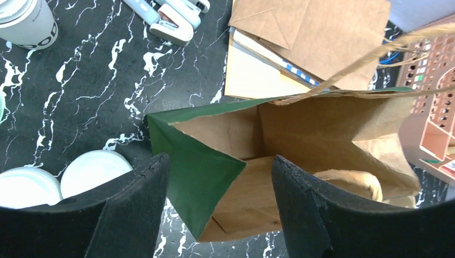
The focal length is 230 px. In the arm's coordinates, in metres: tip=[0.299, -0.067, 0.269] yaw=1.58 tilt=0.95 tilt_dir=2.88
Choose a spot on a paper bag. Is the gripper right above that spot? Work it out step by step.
Paper bag: at (321, 33)
Going straight down, the gripper lands at: (168, 145)
Gap right in the picture ≈ 0.284 m
Gap up in the picture ≈ 0.216 m
Picture right, in the arm's axes = (cos(yaw), sin(yaw)) = (cos(1.58), sin(1.58)) = (-0.009, 1.000)
Picture up, in the arm's axes = (-sin(yaw), cos(yaw)) = (-1.000, -0.009)
Move = gap right * picture right + gap up * picture up = 0.284 * (-0.009, 1.000) + 0.216 * (-1.000, -0.009) = (-0.219, 0.282) m
Goal = tip + move = (0.299, -0.067) + (-0.219, 0.282) = (0.080, 0.215) m
Length of the move = sqrt((-0.219)^2 + 0.282^2) = 0.357 m
Lined up (within 0.02 m)? 0.357 >= 0.02, so no
